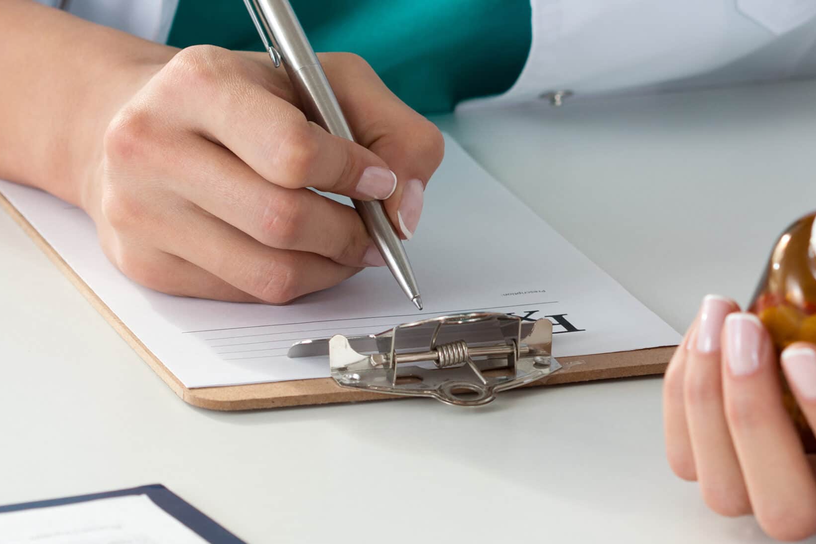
What's the overall length of the metal clipboard clip at (440, 358)?
[A] 20.0 centimeters [B] 6.7 centimeters [C] 11.6 centimeters
C
I'd like the distance from the camera to the clipboard at (321, 385).
[A] 63.3 centimeters [B] 92.3 centimeters
A
Report the depth value at the white prescription paper at (442, 259).
[A] 143.8 centimeters [B] 264.8 centimeters [C] 78.1 centimeters [D] 487.7 centimeters
C
longest dimension the clipboard at (321, 385)
[A] 29.6 centimeters [B] 14.5 centimeters
A
